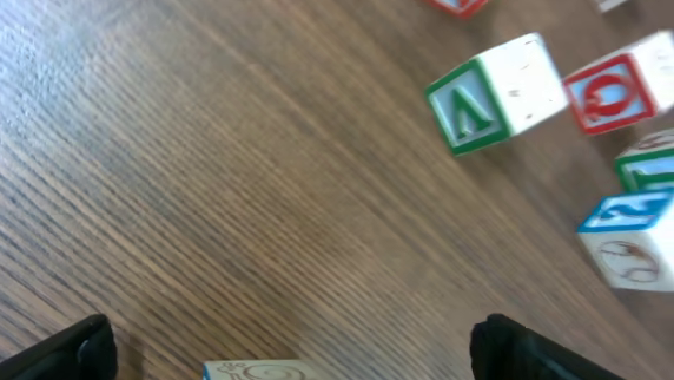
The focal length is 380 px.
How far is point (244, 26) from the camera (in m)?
0.132
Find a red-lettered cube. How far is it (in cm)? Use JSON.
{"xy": [618, 89], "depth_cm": 16.1}
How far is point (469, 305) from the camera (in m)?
0.146
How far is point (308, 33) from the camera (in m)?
0.140
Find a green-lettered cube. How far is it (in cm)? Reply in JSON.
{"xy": [497, 93], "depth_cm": 12.5}
